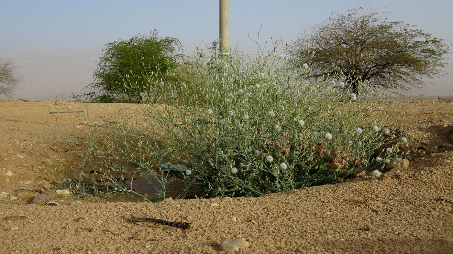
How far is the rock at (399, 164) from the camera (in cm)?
319.9
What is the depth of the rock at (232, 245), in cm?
187.0
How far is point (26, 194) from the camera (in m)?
3.551
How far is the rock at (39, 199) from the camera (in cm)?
335.7
